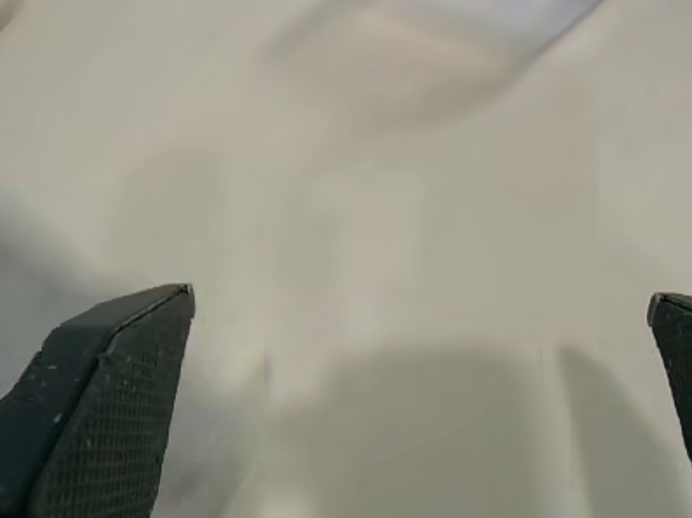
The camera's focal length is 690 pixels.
Input: Quick sanity check: the spot at <261, 376> more than 6 inches out from the camera? True or false?
Output: True.
Input: Let me know the depth of the spot at <167, 351>. (in inches)
Output: 3.7 inches.
Input: Range to the spot at <259, 464> (inches)?
Output: 7.7 inches.
Input: How much distance separates the camera from the spot at <265, 419> (inches)?
Output: 8.0 inches.
